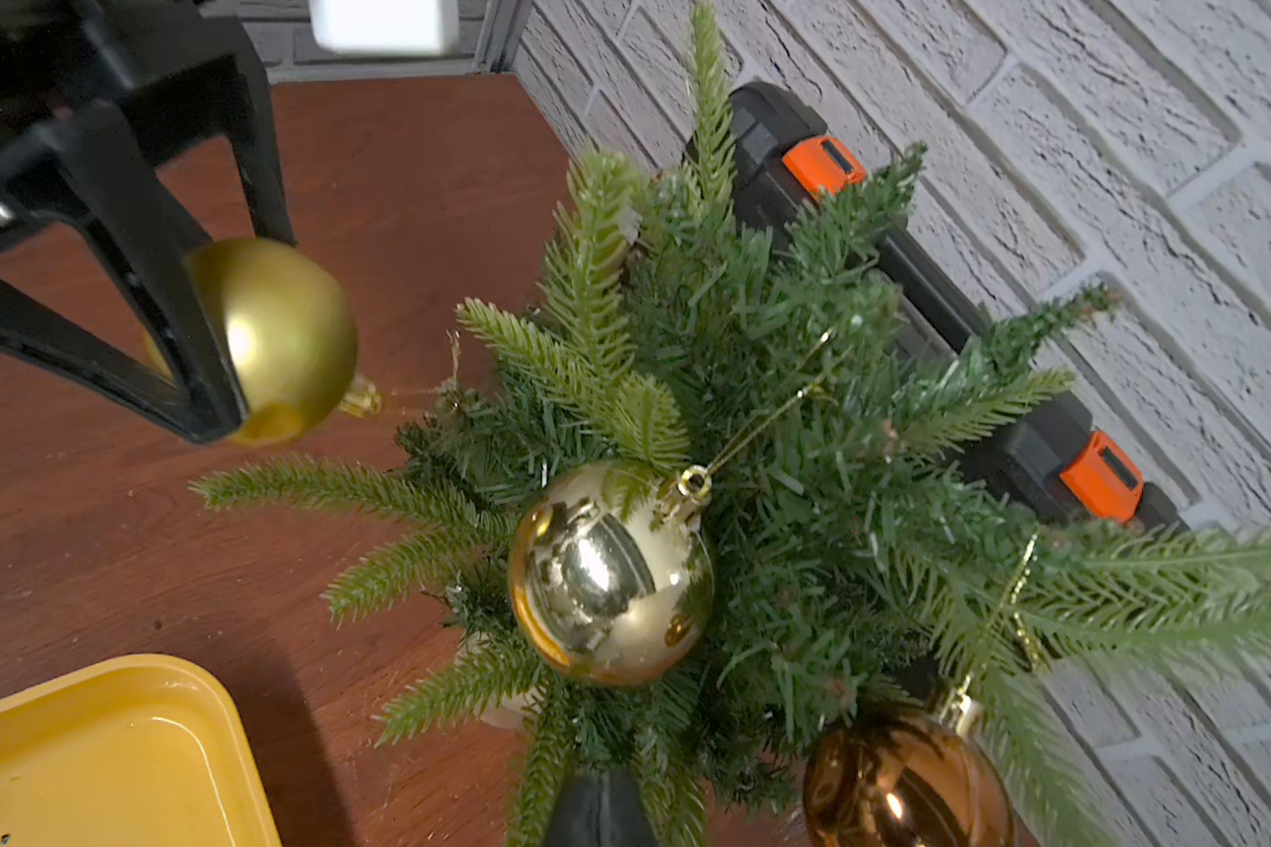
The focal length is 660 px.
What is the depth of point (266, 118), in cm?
19.2
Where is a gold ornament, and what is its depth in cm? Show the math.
Location: (275, 299)
Endpoints: (227, 347), (353, 317)
Size in pixels = √((353 - 227)² + (347 - 317)²) = 130 px
Physical size ≈ 3.3 cm
Depth = focal length · physical size / size in pixels = 660 · 3.3 / 130 = 16.8 cm
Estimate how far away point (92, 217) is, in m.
0.140
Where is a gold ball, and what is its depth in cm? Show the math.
Location: (610, 565)
Endpoints: (509, 573), (712, 573)
Size in pixels = 712 - 509 = 203 px
Physical size ≈ 5.5 cm
Depth = focal length · physical size / size in pixels = 660 · 5.5 / 203 = 17.9 cm
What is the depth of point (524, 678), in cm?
23.8
